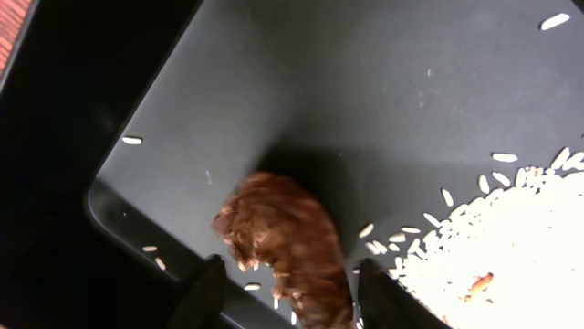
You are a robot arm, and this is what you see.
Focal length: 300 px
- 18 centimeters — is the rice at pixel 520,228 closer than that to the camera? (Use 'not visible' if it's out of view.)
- Yes
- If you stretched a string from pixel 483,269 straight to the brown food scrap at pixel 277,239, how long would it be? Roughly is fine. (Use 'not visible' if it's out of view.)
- About 8 centimeters
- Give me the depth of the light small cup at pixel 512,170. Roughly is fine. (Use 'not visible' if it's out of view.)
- not visible
